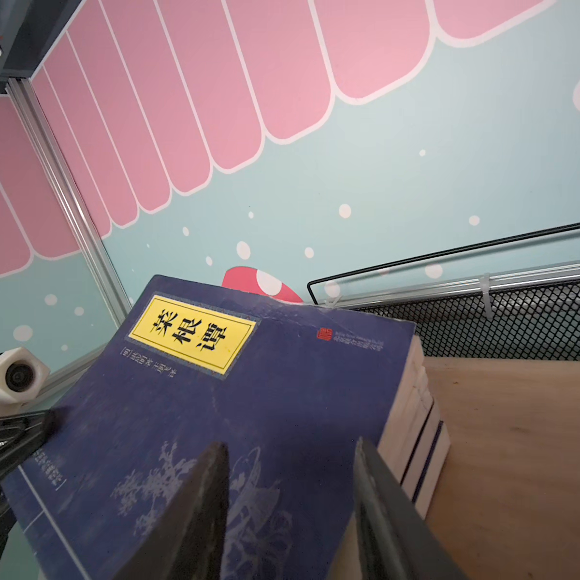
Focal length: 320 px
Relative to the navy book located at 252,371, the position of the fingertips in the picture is lower.
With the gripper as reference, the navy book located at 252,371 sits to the left.
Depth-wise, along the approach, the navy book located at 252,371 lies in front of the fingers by 2.4 in.
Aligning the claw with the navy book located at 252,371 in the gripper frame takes 0.7 in left and 0.8 in down.
